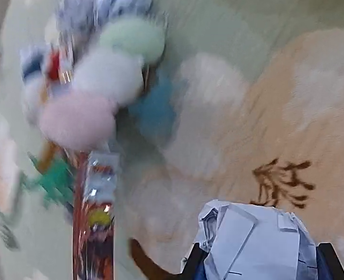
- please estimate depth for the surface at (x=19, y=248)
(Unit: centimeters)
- about 40.2 cm
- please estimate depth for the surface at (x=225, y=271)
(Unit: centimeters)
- about 9.8 cm
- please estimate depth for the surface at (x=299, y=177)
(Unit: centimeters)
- about 15.3 cm
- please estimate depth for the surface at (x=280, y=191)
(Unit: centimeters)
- about 15.9 cm
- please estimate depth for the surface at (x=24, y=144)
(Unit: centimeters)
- about 39.7 cm
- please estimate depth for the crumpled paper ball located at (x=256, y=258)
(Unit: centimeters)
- about 9.5 cm
